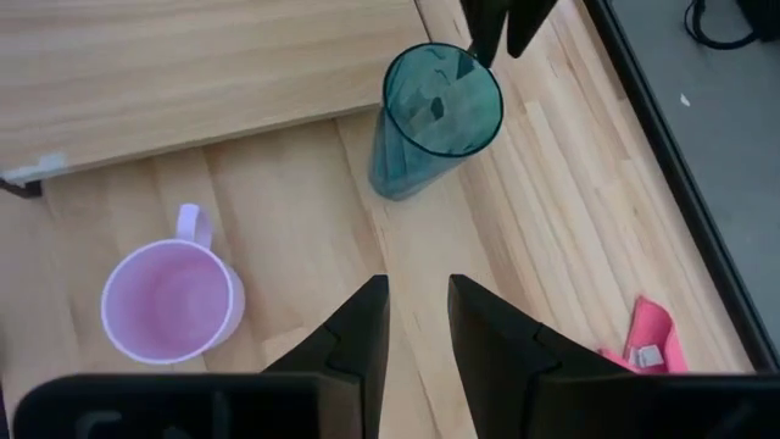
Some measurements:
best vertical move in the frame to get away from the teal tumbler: down
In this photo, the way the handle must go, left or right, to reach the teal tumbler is right.
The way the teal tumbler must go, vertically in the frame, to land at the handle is down.
